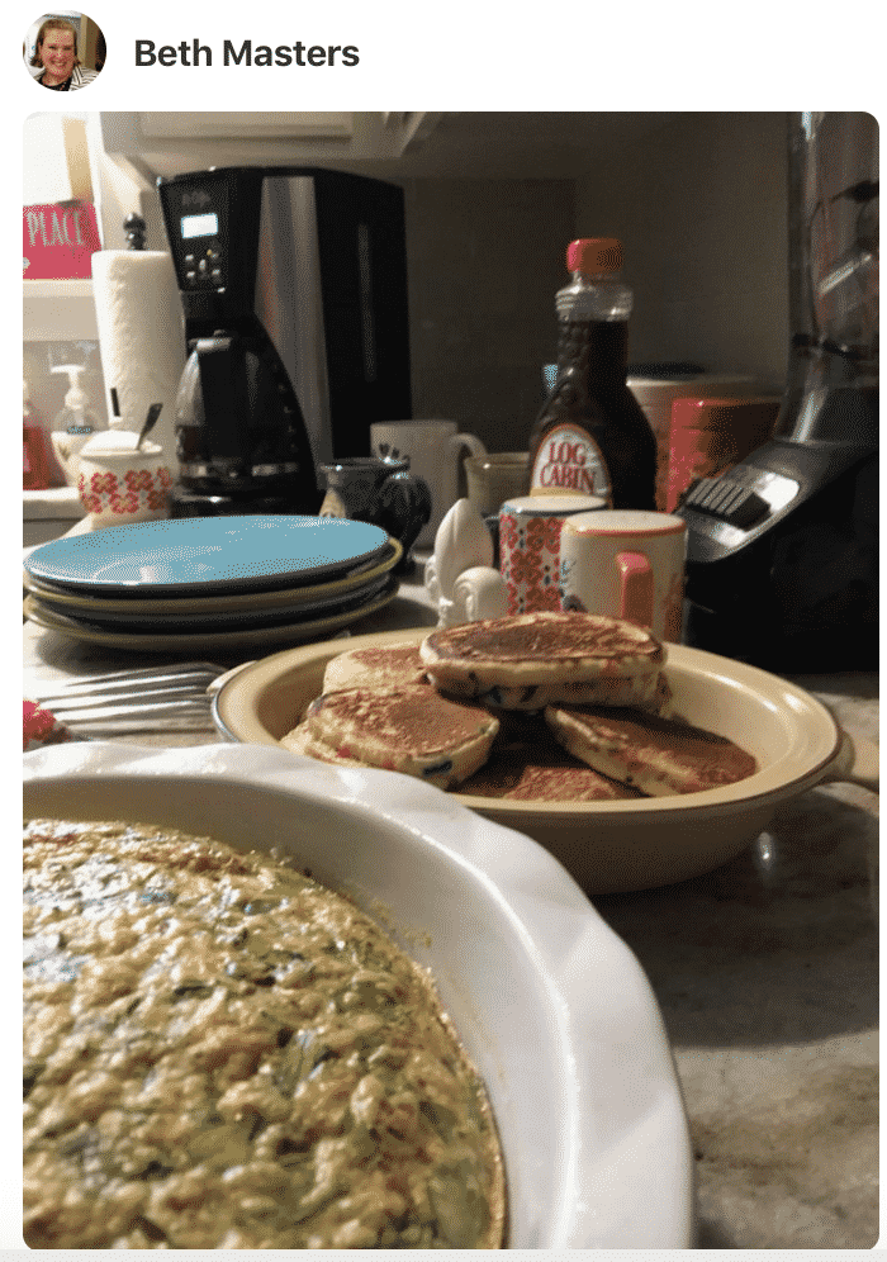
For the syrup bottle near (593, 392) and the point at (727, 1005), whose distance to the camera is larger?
The syrup bottle near (593, 392).
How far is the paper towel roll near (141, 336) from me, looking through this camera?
157.6 cm.
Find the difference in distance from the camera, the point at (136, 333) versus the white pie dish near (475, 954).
112.3 cm.
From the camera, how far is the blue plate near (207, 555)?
97.6 cm.
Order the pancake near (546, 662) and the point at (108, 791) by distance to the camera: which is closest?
The point at (108, 791).
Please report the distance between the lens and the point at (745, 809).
55.2 cm.
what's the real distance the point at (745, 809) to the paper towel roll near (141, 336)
119.2 cm.
